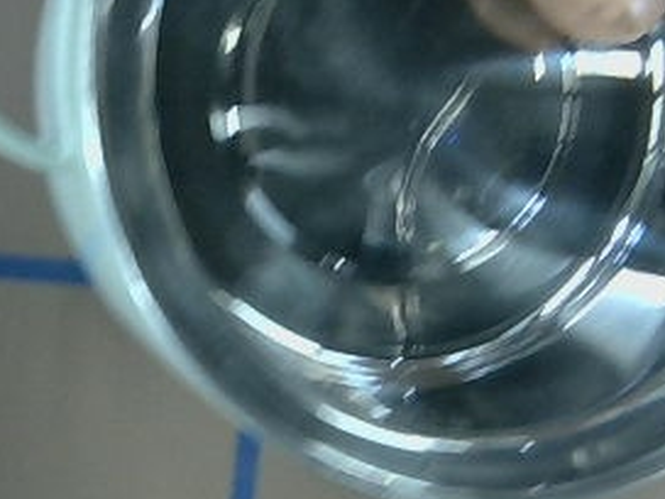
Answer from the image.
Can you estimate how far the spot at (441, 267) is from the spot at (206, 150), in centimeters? About 9.3 centimeters
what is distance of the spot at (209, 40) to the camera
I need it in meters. About 0.367 meters
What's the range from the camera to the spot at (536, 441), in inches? About 13.3 inches
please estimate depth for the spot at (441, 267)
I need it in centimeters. About 40.2 centimeters
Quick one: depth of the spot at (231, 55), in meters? About 0.372 meters
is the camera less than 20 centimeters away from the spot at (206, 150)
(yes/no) No
